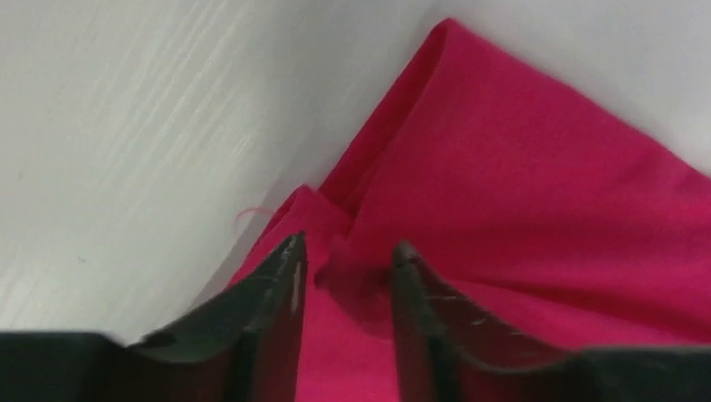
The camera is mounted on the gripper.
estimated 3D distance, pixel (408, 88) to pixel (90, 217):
12.7cm.
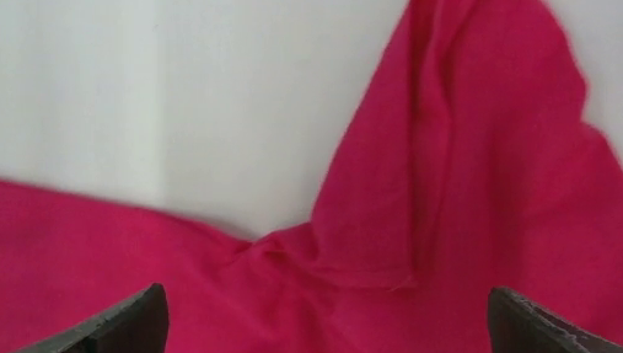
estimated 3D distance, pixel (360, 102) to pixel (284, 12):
5.5cm.
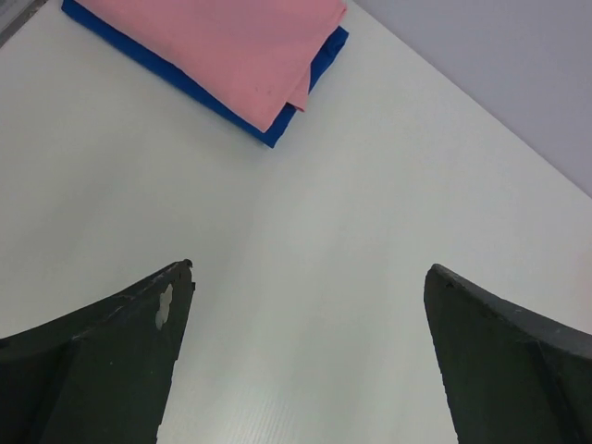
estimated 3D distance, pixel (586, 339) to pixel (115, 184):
35.7cm.
